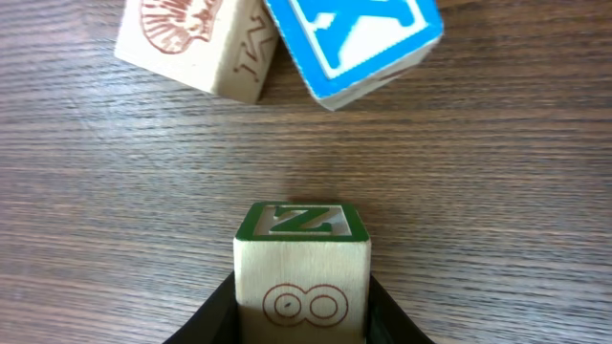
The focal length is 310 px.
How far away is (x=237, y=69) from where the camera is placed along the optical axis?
77 mm

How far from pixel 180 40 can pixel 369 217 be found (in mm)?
73

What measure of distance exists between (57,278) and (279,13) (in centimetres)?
13.9

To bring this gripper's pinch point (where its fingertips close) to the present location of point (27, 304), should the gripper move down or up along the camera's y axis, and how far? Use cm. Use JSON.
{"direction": "down", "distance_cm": 2.3}

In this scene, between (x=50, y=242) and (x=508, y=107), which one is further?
(x=50, y=242)

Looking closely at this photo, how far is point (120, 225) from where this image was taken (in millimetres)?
118

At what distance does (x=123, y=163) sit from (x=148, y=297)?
0.053m

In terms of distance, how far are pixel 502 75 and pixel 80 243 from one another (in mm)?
160

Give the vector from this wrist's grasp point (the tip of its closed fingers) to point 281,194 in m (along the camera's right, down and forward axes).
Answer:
(-0.007, -0.027, 0.009)

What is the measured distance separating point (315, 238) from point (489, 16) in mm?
77

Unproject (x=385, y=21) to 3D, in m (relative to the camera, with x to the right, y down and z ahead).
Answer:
(0.017, -0.030, 0.063)

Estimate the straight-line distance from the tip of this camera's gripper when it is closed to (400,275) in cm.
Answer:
3.2

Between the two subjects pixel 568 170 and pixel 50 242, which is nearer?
pixel 568 170

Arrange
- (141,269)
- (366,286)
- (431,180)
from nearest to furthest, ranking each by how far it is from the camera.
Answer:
(366,286) < (431,180) < (141,269)

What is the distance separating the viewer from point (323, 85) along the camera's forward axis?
6.7 cm

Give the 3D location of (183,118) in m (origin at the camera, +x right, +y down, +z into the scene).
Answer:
(-0.042, -0.018, 0.107)

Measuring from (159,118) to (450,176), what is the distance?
0.323ft

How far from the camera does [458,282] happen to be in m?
0.097

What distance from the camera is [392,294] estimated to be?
0.101 metres

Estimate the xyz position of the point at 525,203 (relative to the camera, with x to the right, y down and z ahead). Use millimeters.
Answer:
(65, 9, 90)

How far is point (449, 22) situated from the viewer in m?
0.087

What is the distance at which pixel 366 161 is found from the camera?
97 mm

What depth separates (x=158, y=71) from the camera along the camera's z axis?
74 mm

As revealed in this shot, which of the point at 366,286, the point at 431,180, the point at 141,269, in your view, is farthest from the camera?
the point at 141,269

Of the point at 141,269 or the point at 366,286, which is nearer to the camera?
the point at 366,286

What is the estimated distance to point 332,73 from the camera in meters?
0.066

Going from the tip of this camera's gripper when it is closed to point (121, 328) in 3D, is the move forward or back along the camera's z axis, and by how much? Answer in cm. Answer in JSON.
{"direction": "forward", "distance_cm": 3.0}
